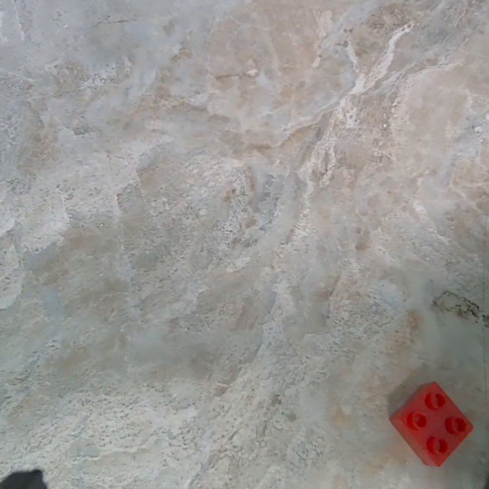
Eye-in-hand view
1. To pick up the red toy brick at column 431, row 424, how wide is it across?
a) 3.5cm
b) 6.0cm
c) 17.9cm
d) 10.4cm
a
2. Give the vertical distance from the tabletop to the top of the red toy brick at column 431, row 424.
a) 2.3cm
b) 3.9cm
a
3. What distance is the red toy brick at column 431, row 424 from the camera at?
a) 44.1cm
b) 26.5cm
b
